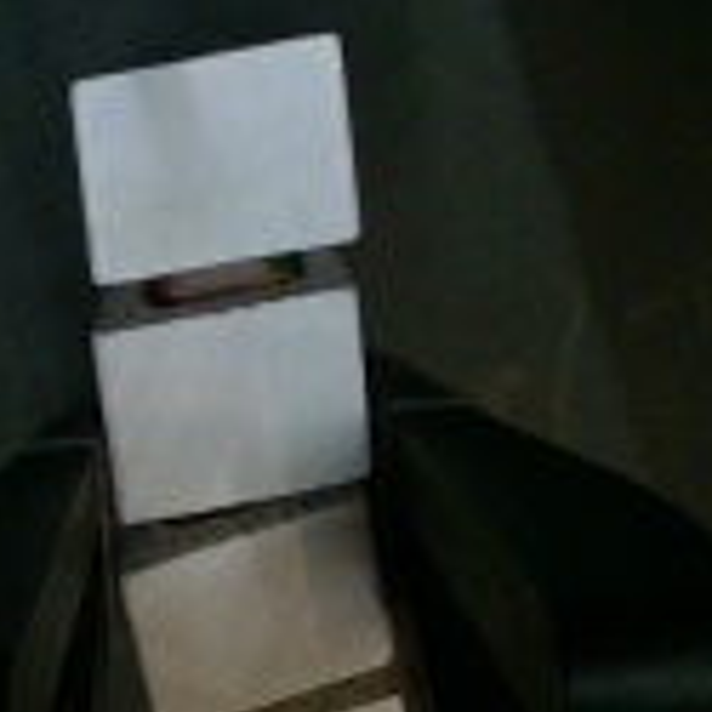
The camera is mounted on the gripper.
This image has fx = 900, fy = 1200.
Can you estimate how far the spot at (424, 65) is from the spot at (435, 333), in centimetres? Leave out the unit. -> 3.7
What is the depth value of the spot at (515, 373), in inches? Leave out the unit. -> 6.9
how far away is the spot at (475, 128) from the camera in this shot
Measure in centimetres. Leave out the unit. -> 16.3
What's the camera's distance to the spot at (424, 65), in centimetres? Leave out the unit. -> 15.9
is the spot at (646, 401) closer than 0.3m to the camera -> Yes
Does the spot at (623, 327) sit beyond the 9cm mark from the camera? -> Yes
